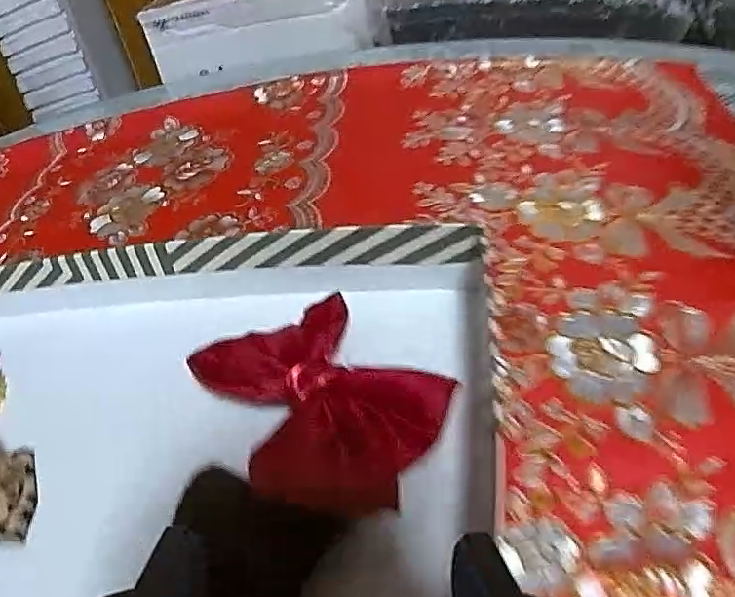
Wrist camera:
The depth of the spot at (265, 471) is 18 centimeters.
Measured from the camera, the spot at (552, 138) sits behind the spot at (134, 475) by 15 centimeters.
Relative to the camera, the spot at (478, 10) sits at a depth of 54 centimeters.
The picture puts the spot at (9, 174) at a depth of 49 centimeters.
The estimated depth of the spot at (76, 547) from the camera is 20 centimeters.
